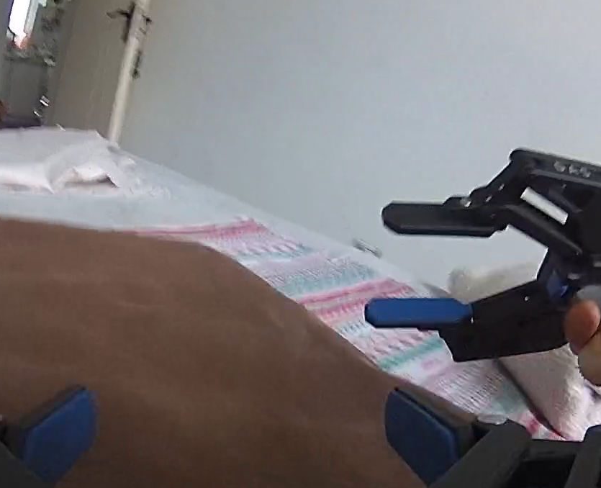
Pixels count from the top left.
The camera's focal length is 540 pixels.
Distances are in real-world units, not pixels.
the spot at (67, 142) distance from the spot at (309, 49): 3 ft
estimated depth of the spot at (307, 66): 6 ft
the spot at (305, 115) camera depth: 6 ft
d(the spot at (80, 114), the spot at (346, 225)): 5 ft
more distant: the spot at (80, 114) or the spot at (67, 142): the spot at (80, 114)
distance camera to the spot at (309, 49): 6 ft
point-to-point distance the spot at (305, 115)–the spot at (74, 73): 5 ft
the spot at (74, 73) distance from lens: 8 ft
